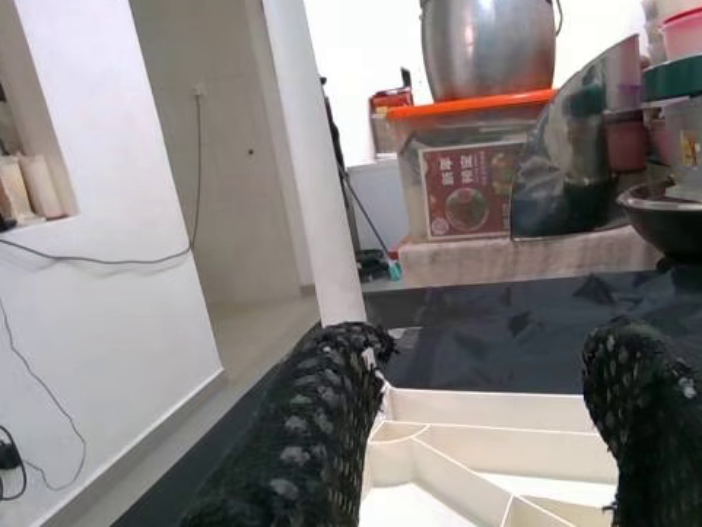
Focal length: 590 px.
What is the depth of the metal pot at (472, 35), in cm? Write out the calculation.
Physical span ≈ 25.3 cm
Edges: (422, 41), (555, 26)
Span in the image = sqrt((555 - 422)^2 + (41 - 26)^2) = 134 px
Depth = focal length * physical span / span in the image = 590 * 25.3 / 134 = 111.4 cm
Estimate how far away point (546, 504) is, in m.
0.314
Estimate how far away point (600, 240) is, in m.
1.053
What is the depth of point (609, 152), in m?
1.104
